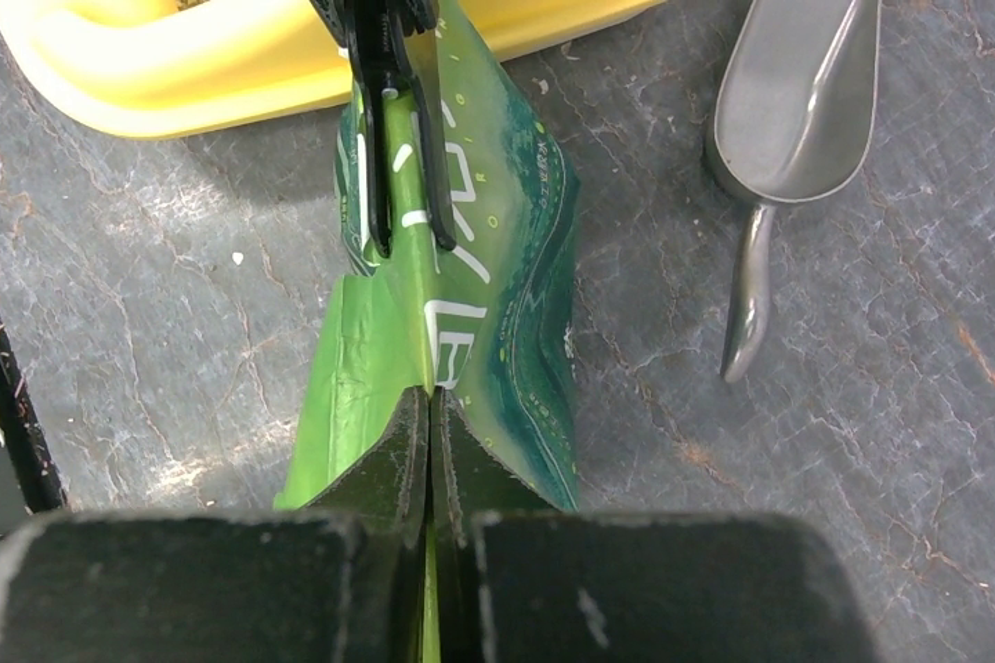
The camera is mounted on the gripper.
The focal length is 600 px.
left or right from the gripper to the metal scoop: right
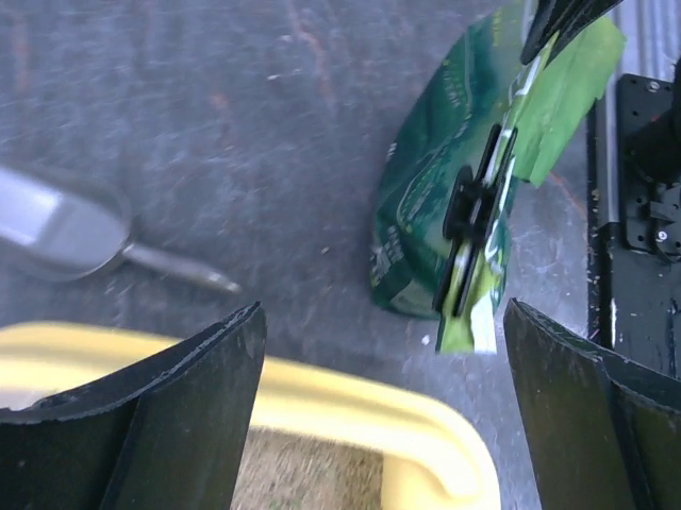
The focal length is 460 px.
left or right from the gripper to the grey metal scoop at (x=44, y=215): left
